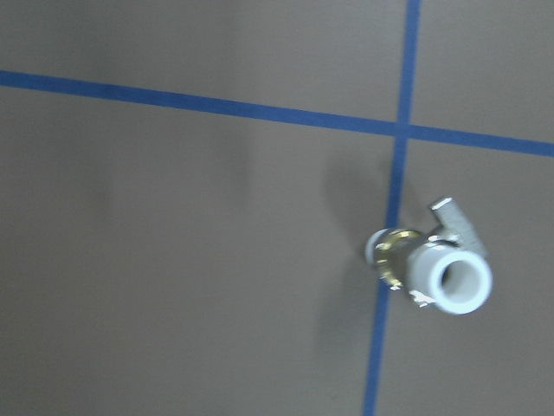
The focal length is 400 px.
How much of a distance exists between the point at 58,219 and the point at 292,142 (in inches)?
6.64

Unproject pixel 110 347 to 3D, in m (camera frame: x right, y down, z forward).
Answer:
(-0.118, 0.097, 0.284)

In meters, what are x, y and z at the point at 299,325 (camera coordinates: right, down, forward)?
(0.017, 0.085, 0.295)

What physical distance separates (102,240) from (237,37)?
0.548 feet

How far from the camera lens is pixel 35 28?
0.261 metres

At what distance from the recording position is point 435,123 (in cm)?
29.1

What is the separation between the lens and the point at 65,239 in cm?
27.5

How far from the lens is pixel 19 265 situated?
0.274 meters

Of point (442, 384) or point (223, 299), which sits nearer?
point (223, 299)

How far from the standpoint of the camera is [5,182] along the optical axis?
268 mm

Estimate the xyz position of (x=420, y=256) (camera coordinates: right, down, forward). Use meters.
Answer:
(0.080, 0.026, 0.224)

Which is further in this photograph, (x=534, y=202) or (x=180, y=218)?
(x=534, y=202)

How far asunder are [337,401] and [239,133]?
21.1cm

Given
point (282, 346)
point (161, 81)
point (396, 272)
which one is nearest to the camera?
point (396, 272)

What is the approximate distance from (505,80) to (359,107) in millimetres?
111

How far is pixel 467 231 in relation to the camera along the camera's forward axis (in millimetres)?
246

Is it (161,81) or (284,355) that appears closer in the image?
(161,81)

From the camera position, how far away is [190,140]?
0.908 feet

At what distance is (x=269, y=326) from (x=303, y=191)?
0.331 ft

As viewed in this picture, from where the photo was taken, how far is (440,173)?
29.4cm

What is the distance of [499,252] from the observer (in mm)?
304

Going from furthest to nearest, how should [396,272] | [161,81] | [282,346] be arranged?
[282,346], [161,81], [396,272]

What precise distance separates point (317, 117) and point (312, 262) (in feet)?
0.339
